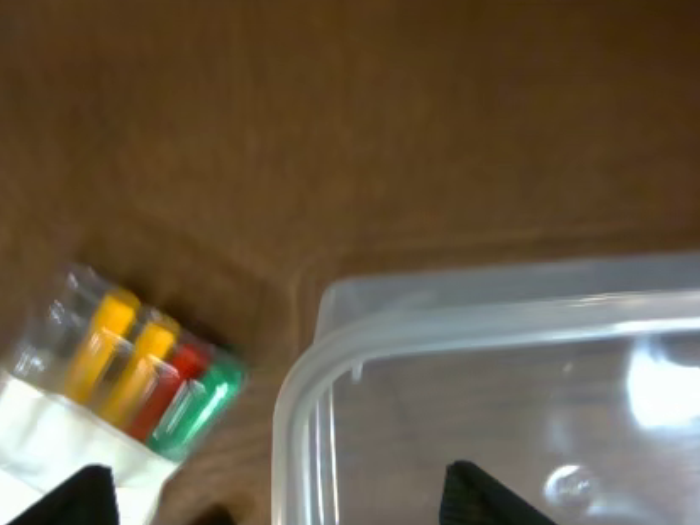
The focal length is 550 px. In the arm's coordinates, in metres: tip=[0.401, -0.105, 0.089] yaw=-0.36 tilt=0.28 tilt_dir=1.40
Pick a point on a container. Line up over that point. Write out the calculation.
Container: at (614, 378)
Going straight down, the gripper lands at: (295, 343)
Offset right in the picture ≈ 0.110 m
Offset up in the picture ≈ -0.010 m
Picture right, in the arm's axes = (cos(yaw), sin(yaw)) = (cos(-0.36), sin(-0.36)) = (0.936, -0.352)
Picture up, in the arm's axes = (-sin(yaw), cos(yaw)) = (0.352, 0.936)
Move = offset right × picture right + offset up × picture up = 0.110 × (0.936, -0.352) + (-0.010) × (0.352, 0.936) = (0.099, -0.048) m
Goal = tip + move = (0.401, -0.105) + (0.099, -0.048) = (0.500, -0.153) m
Length of the move = √(0.099² + (-0.048)²) = 0.110 m
Lined up to begin with (within 0.02 m)? 0.110 ≥ 0.02, so no
